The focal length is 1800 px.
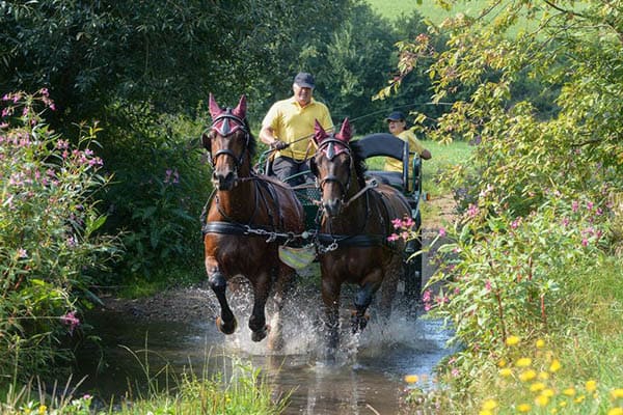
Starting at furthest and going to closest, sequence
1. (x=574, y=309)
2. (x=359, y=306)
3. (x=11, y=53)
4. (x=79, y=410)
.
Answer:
(x=11, y=53), (x=359, y=306), (x=574, y=309), (x=79, y=410)

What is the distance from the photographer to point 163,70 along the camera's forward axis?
74.8 feet

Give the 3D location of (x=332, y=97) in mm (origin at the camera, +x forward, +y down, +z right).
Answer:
(73238, -4496, 866)

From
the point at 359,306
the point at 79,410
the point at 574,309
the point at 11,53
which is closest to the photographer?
the point at 79,410

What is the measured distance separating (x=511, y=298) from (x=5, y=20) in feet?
35.5

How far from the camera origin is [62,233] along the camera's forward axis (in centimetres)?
1383

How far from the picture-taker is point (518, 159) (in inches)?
679

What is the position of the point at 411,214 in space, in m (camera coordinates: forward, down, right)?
(18.90, 0.07, 1.05)

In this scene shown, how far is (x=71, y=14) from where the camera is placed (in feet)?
68.7

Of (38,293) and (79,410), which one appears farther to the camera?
(38,293)

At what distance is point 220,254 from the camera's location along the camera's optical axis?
1592 cm

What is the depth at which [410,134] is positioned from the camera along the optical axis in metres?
21.5

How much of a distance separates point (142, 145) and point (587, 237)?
1278cm

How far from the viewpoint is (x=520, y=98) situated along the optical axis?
71.7 m

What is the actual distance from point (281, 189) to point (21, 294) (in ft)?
16.1

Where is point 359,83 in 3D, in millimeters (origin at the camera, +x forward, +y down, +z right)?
(72452, -4991, 1942)

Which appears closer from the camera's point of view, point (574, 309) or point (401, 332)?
point (574, 309)

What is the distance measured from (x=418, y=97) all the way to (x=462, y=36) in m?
52.3

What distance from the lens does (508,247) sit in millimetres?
13128

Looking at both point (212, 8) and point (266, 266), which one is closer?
point (266, 266)

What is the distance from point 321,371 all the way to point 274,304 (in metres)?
2.18

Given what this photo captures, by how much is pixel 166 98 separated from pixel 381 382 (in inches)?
325

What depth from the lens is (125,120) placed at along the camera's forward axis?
2550 cm
